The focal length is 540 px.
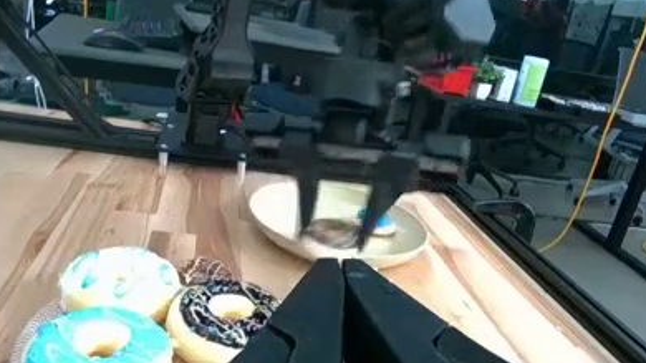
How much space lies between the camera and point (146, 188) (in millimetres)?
633

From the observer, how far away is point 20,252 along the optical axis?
44.6 cm

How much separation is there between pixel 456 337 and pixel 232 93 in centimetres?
67.5

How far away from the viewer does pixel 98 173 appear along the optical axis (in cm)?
65.0

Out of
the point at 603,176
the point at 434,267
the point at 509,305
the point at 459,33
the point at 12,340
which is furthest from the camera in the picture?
the point at 603,176

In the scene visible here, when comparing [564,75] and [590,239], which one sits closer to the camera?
[590,239]

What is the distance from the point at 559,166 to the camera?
12.693 feet

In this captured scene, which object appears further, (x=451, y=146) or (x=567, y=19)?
(x=567, y=19)

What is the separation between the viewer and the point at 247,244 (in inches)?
21.57

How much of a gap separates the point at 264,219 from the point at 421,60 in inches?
9.82

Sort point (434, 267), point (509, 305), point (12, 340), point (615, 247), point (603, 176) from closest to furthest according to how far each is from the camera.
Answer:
1. point (12, 340)
2. point (509, 305)
3. point (434, 267)
4. point (615, 247)
5. point (603, 176)

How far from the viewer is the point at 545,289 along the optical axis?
0.579 m

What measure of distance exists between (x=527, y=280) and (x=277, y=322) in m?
0.570

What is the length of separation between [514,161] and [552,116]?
3.781 ft

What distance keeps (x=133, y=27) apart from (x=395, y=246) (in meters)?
1.076

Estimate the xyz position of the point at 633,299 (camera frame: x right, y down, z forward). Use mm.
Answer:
(1515, 576, 2694)

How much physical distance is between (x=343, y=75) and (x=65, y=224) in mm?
311

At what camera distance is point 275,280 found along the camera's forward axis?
1.606 ft

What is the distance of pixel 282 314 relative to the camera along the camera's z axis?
78 millimetres

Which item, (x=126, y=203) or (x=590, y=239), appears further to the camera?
(x=590, y=239)

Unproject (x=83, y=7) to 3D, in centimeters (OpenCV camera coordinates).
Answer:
(-149.7, -108.7, 328.1)

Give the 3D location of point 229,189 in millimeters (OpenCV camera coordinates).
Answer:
(-119, 11, 679)

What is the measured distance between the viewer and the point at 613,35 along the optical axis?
3839 mm
